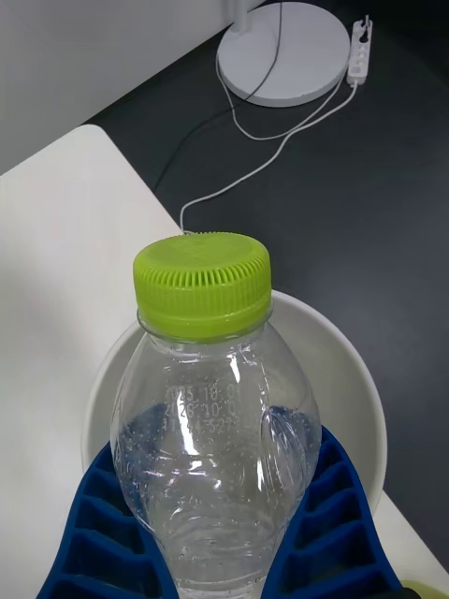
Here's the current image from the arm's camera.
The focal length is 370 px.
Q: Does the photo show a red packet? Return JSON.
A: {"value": false}
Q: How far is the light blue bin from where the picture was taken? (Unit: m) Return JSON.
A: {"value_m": null}
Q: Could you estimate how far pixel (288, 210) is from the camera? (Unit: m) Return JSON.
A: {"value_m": 1.38}
